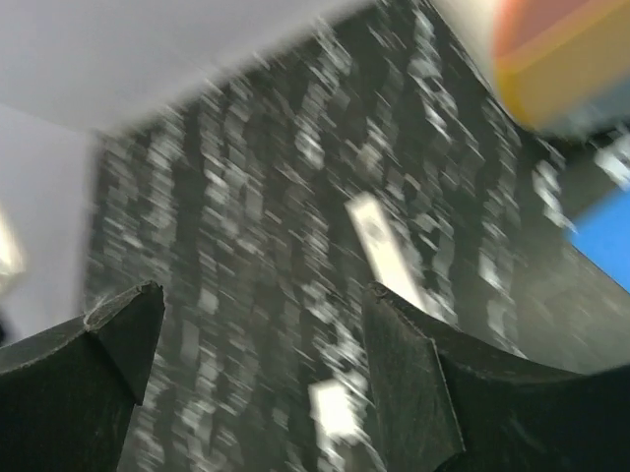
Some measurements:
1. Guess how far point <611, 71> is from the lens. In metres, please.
~0.272 m
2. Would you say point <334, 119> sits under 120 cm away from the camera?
yes
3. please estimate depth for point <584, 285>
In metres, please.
~0.355 m
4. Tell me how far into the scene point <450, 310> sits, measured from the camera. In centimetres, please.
~40.8 cm
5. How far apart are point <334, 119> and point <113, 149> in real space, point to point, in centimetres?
~53.0 cm
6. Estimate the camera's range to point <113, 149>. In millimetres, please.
~837 mm
